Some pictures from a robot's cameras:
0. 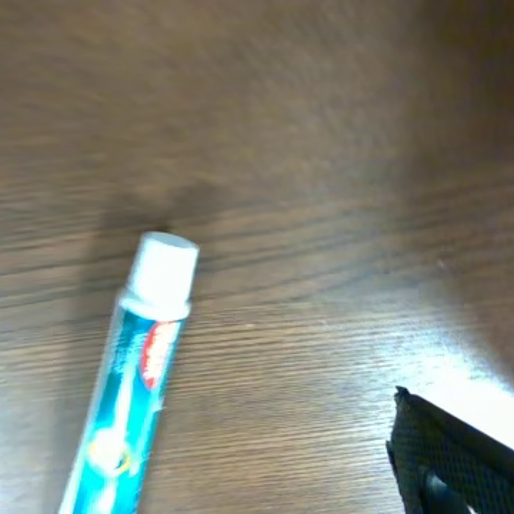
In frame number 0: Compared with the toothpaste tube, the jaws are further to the right in the image.
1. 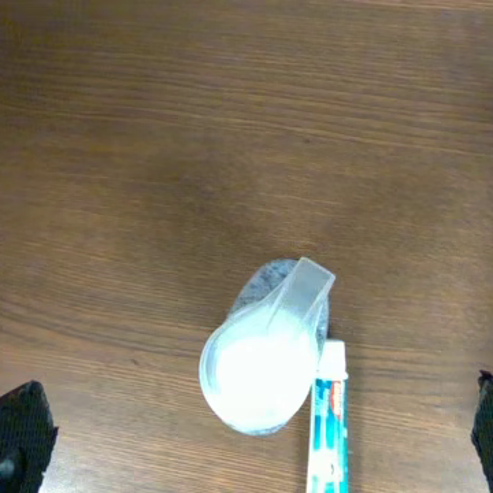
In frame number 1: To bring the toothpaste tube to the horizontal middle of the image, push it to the left.
